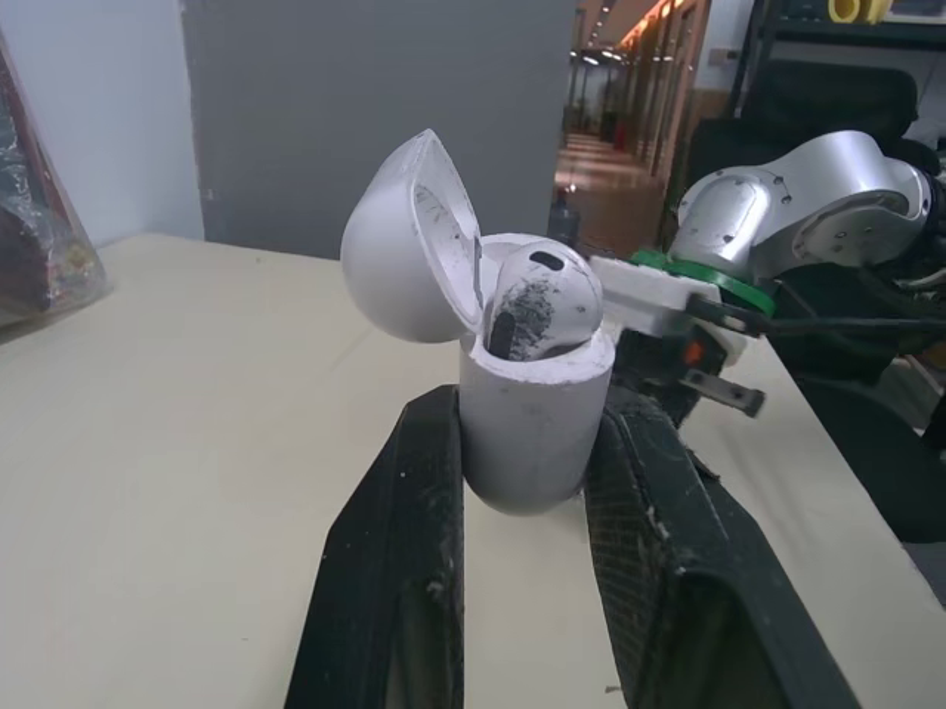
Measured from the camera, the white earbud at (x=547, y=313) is 7.3 centimeters away.
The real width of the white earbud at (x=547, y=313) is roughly 1.4 centimeters.
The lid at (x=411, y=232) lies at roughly 7.0 centimeters from the camera.
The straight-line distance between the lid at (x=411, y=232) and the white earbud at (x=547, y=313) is 2.0 centimeters.
